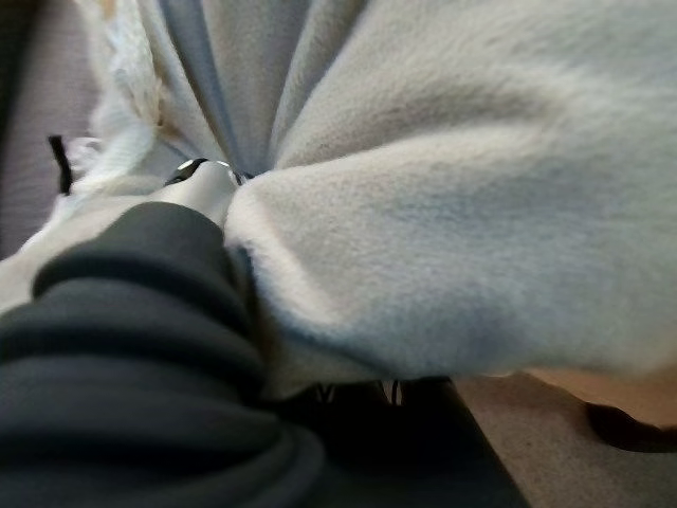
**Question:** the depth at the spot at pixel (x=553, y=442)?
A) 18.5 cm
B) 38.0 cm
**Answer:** B

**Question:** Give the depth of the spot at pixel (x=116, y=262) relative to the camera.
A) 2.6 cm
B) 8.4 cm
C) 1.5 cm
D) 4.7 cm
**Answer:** D

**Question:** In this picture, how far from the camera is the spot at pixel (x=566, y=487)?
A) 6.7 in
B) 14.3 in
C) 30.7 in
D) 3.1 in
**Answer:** B

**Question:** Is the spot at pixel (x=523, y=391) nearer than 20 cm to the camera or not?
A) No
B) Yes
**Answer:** A

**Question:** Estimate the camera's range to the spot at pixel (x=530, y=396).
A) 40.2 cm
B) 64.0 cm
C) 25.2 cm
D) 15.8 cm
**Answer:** A

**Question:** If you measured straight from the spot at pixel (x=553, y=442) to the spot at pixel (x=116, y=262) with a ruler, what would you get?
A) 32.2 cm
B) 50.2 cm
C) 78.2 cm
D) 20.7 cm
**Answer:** B

